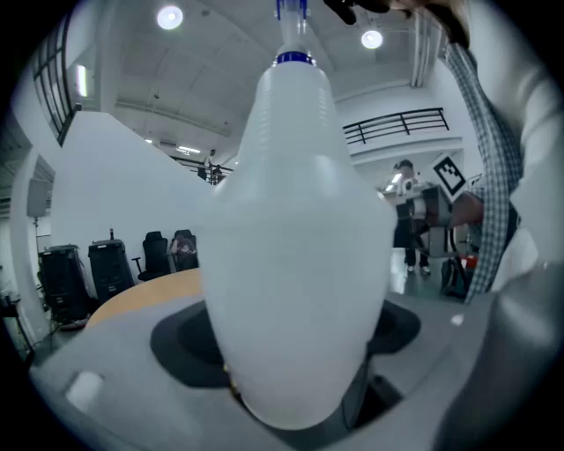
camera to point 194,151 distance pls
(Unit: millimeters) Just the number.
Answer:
4872
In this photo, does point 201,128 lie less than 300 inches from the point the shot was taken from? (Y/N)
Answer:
Y
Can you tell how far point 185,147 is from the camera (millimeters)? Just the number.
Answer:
4451
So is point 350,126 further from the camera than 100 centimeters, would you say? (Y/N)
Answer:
Y
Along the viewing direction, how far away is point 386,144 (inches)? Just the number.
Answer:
88.8
